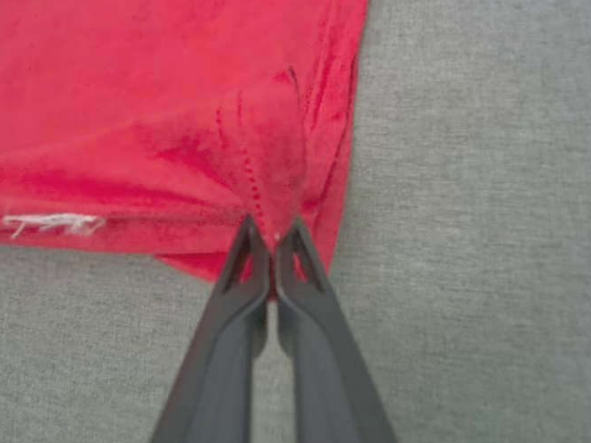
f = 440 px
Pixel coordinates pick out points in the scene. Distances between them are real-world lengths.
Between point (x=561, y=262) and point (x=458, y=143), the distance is 6 cm.
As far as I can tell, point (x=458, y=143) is 17 cm from the camera.
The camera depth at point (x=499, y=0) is 19 cm.
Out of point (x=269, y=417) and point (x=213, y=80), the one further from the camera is point (x=213, y=80).
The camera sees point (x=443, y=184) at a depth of 17 cm.
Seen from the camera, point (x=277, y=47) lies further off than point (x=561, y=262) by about 4 cm.
